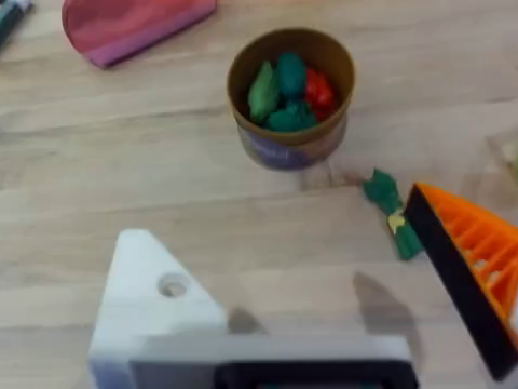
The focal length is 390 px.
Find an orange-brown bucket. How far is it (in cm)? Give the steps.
Pixel: (290, 92)
Edge pixels: (290, 28), (290, 168)
Apparent size = 168 - 28 = 140 px
Real size ~ 16.6 cm
Distance from the camera = focal length * real size / apparent size = 390 * 16.6 / 140 = 46.2 cm
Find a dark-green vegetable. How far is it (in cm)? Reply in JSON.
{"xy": [392, 211], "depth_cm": 46.3}
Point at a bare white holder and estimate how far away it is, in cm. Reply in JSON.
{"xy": [149, 297], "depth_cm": 13.6}
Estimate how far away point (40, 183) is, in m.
0.575
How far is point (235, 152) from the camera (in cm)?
55.0
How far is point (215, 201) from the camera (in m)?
0.520
